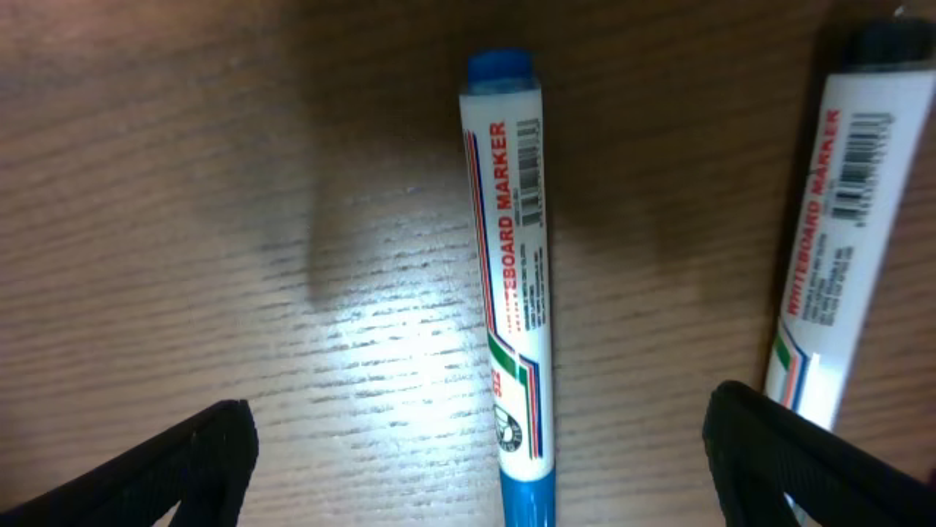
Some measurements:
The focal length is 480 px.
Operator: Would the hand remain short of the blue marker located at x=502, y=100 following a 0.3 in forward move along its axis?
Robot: Yes.
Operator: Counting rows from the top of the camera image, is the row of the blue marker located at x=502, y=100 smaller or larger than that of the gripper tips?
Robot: Smaller.
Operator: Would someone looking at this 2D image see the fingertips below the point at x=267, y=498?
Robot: No.
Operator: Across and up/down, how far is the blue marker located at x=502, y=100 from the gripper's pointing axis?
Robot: Right 0.3 in and up 2.4 in.
